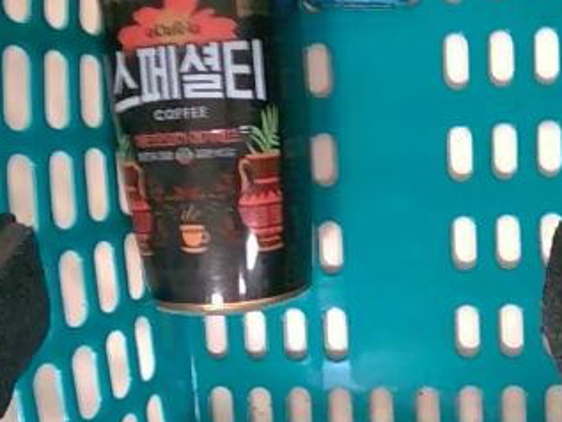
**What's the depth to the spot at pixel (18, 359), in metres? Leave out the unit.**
0.115

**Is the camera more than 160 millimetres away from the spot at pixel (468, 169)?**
Yes

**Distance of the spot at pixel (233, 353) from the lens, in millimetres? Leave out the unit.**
311

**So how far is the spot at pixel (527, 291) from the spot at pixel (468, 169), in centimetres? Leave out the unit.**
5.7

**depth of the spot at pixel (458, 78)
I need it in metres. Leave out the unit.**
0.275

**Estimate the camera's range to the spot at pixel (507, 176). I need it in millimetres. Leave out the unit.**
276

